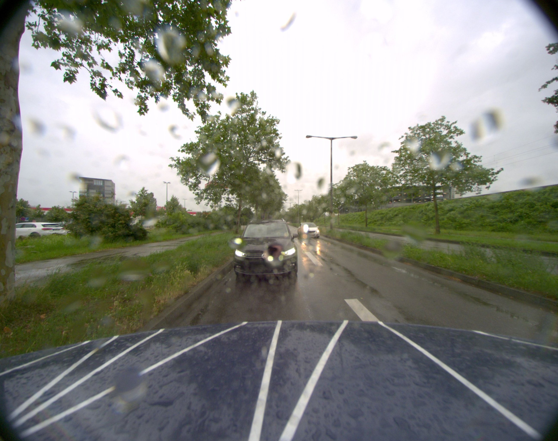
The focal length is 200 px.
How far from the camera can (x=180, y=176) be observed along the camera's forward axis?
13.5m

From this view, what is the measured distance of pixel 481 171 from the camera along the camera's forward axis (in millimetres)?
16278

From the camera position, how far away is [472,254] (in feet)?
19.5

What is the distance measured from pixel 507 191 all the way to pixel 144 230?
49128mm

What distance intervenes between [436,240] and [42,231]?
30510 mm

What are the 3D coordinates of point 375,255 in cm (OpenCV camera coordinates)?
(431, 148, 889)

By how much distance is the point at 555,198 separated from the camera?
21.6 meters

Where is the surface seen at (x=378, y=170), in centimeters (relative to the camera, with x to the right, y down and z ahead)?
(1475, -781, 2941)

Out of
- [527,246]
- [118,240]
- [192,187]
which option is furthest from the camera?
[192,187]

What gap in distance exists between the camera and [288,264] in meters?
4.96

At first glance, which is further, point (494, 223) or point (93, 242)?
point (494, 223)

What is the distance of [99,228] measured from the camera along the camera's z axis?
12905 mm

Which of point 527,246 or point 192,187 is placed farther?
point 192,187

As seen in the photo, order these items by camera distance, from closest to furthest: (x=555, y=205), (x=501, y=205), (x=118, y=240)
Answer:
(x=118, y=240) → (x=555, y=205) → (x=501, y=205)

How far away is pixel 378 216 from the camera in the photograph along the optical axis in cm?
5731

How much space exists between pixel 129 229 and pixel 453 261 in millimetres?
18601

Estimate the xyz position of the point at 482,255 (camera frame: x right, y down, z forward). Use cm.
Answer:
(603, 98, 583)

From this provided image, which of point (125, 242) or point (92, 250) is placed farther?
point (125, 242)

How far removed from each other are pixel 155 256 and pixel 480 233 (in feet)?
100

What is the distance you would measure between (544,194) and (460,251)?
30724mm

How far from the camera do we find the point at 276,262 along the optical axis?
5037mm

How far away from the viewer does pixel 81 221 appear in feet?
39.3

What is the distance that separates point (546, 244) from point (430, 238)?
5736 millimetres
